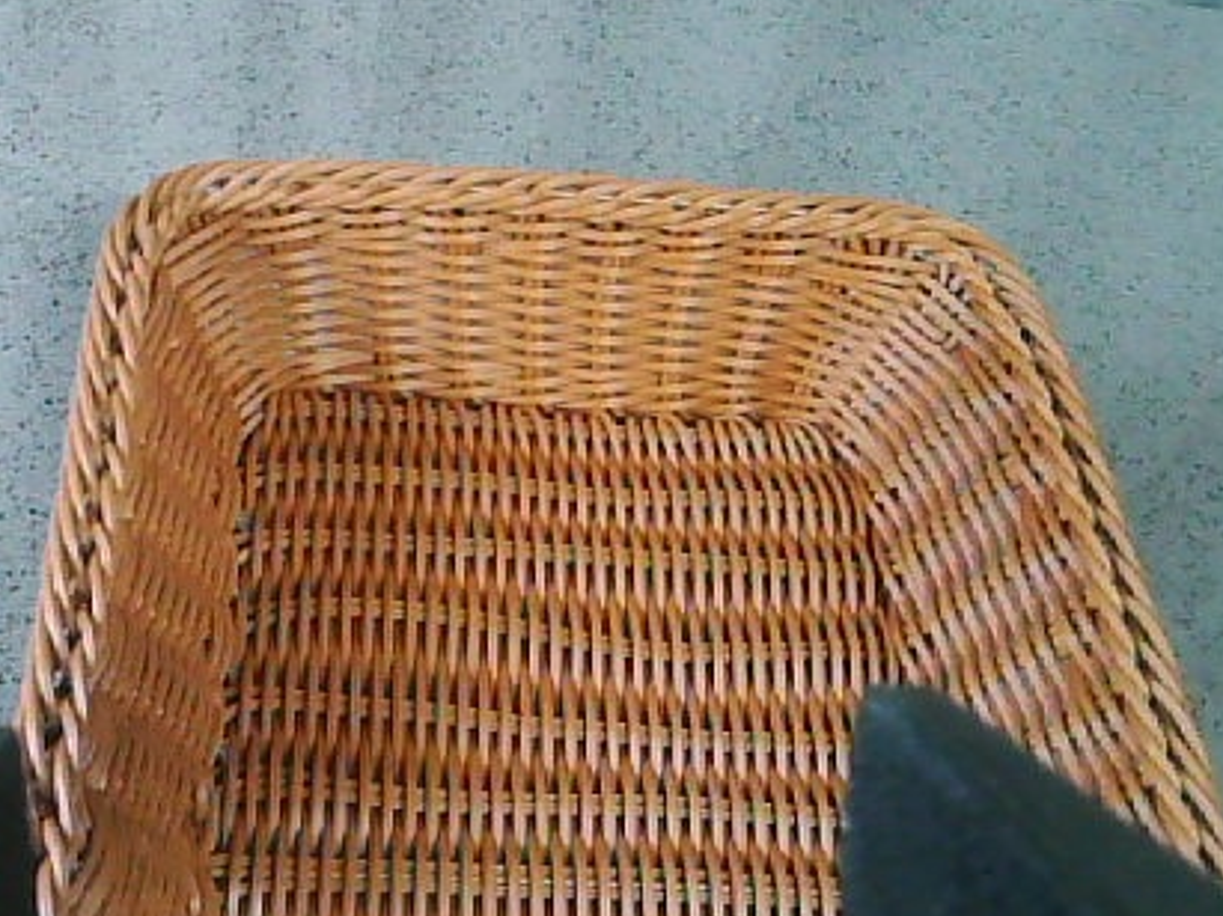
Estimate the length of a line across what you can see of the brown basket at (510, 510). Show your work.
Actual size: about 24.2 cm
Opposite edges: (31, 679), (1188, 719)
Apparent size = sqrt((1188 - 31)^2 + (719 - 679)^2) = 1158 px
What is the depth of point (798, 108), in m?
0.534
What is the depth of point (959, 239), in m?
0.402
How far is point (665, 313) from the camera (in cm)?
40.8
